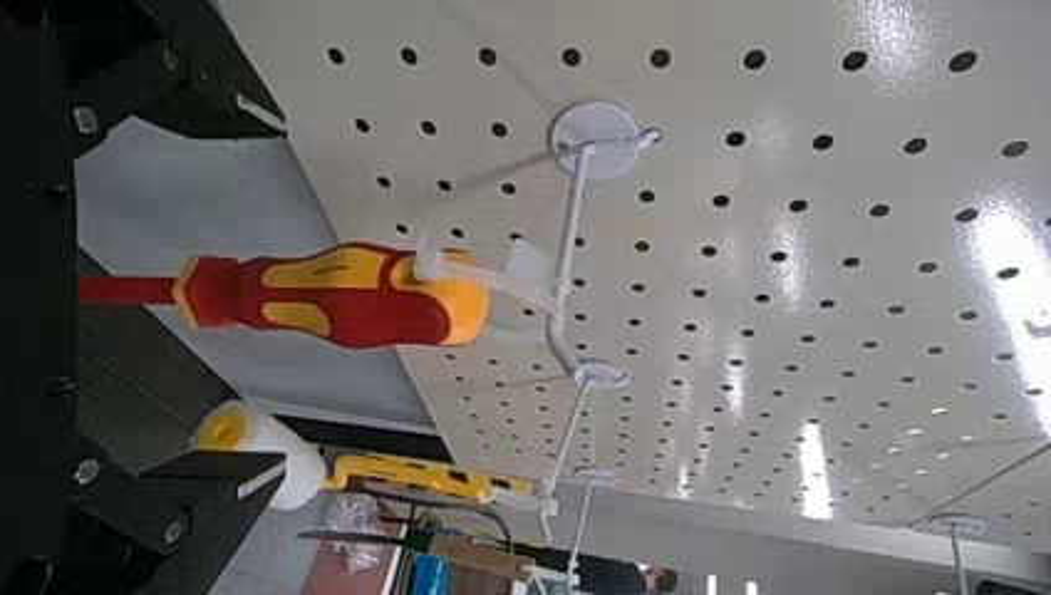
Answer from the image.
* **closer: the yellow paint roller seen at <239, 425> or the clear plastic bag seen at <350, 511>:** The yellow paint roller.
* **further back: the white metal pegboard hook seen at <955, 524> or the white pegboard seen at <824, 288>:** The white metal pegboard hook.
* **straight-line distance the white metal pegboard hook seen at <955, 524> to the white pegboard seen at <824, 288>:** 320 mm.
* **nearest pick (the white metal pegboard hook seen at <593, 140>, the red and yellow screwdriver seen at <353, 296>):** The red and yellow screwdriver.
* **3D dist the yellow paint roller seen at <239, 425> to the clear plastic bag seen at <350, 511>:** 2249 mm.
